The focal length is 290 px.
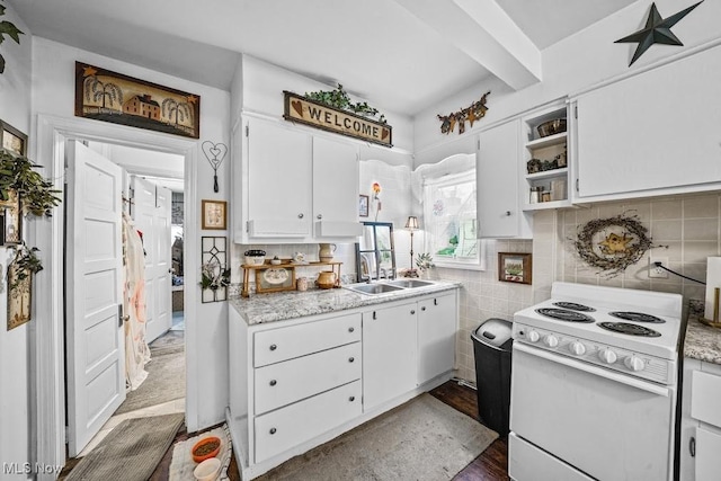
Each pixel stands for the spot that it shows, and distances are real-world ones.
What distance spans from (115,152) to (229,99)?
1.70 meters

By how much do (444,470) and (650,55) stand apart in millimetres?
2651

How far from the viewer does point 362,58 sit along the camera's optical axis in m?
2.06

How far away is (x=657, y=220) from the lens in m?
1.75

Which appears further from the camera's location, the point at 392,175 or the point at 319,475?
the point at 392,175

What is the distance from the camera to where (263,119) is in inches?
81.3

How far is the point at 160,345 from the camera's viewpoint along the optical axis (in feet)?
12.2

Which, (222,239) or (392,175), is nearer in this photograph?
(222,239)

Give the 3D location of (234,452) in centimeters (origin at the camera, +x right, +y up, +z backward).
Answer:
(-83, -140, -189)

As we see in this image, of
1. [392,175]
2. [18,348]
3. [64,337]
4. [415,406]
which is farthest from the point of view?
[392,175]

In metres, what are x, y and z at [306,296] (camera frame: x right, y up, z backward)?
(-0.41, -0.43, -2.20)

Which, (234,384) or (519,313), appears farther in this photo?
(234,384)

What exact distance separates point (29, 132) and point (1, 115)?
0.31m

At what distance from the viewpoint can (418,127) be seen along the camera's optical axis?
121 inches

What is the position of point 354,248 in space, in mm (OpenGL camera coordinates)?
(-62, -79, -2863)

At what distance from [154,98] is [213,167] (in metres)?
0.58

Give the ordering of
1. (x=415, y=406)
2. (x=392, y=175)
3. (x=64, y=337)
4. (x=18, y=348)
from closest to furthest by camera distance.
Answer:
(x=18, y=348) < (x=64, y=337) < (x=415, y=406) < (x=392, y=175)

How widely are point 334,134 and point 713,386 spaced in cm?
252

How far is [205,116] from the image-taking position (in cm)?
224

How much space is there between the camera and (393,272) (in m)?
3.06

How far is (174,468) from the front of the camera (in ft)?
5.80

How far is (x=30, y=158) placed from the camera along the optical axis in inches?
64.8

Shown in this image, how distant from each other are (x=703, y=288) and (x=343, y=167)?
7.87 feet
